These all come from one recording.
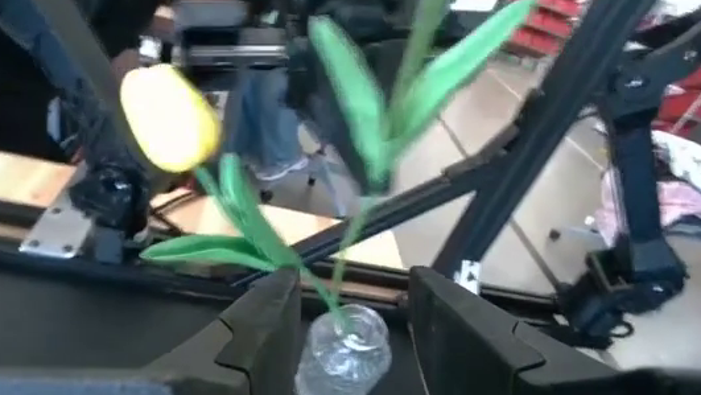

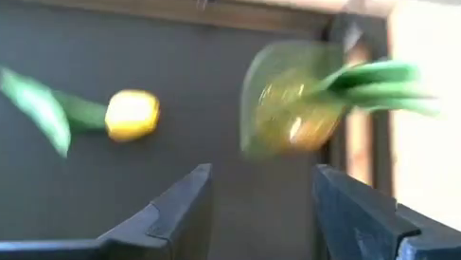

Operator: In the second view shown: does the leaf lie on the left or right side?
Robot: left
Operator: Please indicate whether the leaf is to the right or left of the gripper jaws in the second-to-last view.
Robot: left
